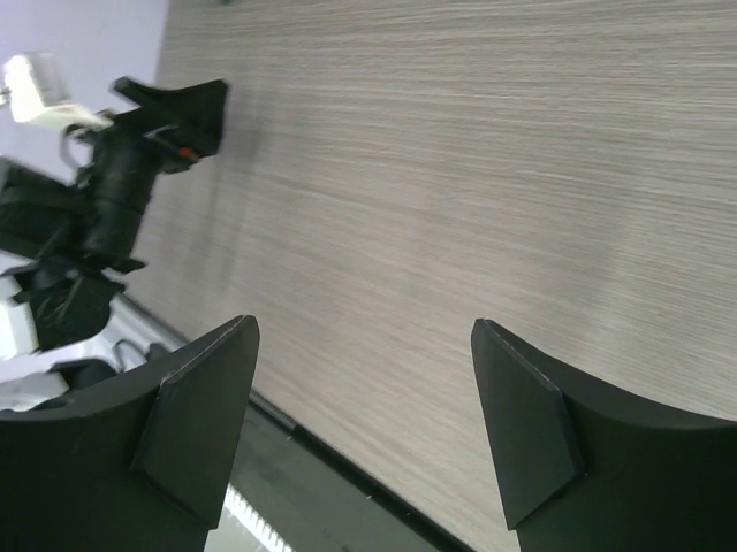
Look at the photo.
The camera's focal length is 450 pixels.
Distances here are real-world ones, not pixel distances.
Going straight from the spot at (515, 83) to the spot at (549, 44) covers 3.3 centimeters.
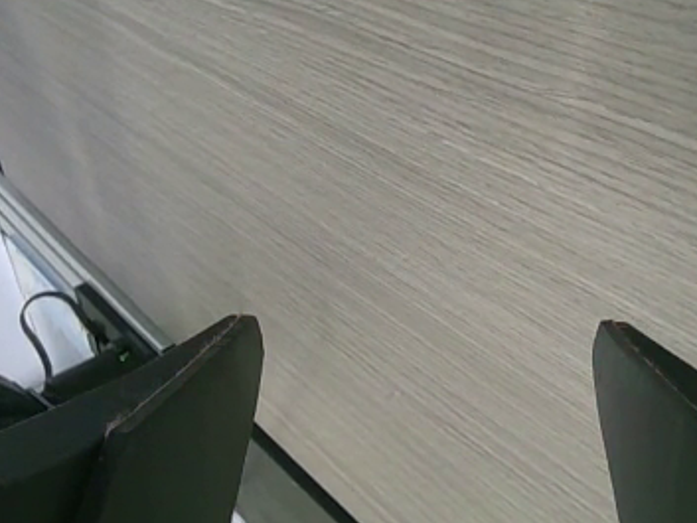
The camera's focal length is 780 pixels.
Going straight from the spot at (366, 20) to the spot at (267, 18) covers 5.9 centimeters.
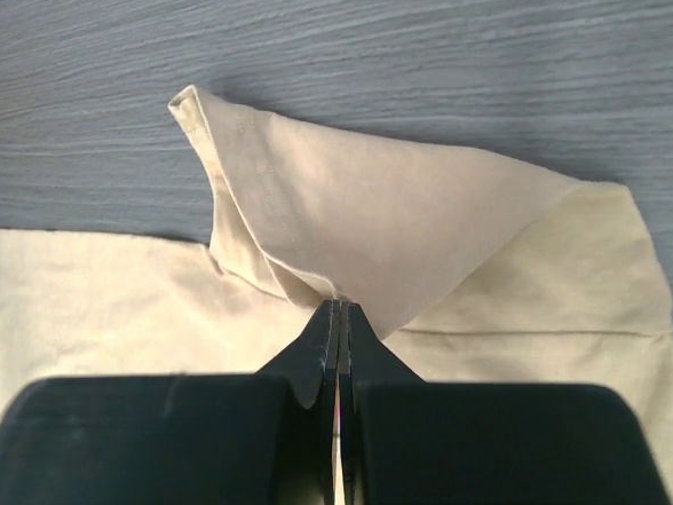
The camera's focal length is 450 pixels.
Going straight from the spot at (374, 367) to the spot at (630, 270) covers 12.1 centimeters.
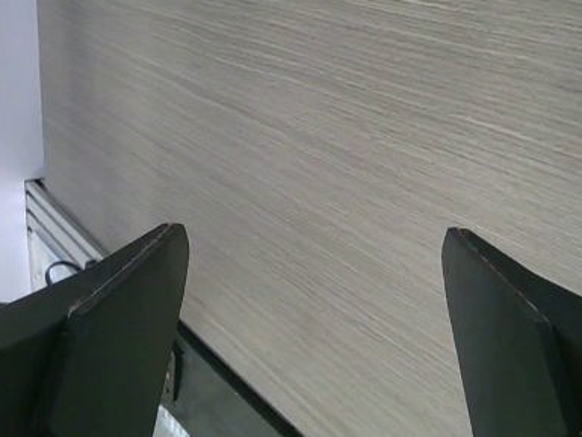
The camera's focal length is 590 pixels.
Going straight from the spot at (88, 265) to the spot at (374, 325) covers 43.5 centimeters.
